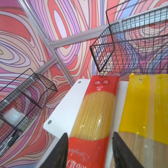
(1) How far off is the red bag at (97, 110) from the hand's fingertips? Roughly is fine. Reply in plain English.
Solution: Close to 101 millimeters.
